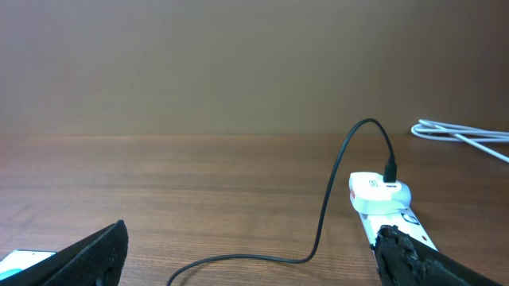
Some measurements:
**Question:** Is 9 in more than the distance from the fingertips to the phone seen at <23, 258>?
**Answer:** no

**Question:** In image terms, is the socket seen at <380, 193> left of the end effector?
**Answer:** no

**Question:** If we only count the gripper's forward direction, how far is the socket seen at <380, 193> from the fingertips in inches? Just the number.
**Answer:** 7.8

